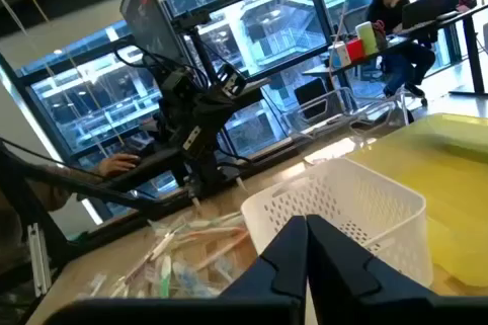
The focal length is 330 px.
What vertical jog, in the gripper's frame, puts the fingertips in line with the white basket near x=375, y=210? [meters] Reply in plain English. The up/down offset of the white basket near x=375, y=210 from the tool axis, in the end effector's frame, is 0.121 m down.
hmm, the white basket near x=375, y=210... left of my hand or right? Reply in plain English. For alignment with the white basket near x=375, y=210, the direction of travel is right.
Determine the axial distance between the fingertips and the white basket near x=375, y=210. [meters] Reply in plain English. The along-axis distance from the fingertips to the white basket near x=375, y=210 works out to 0.244 m.
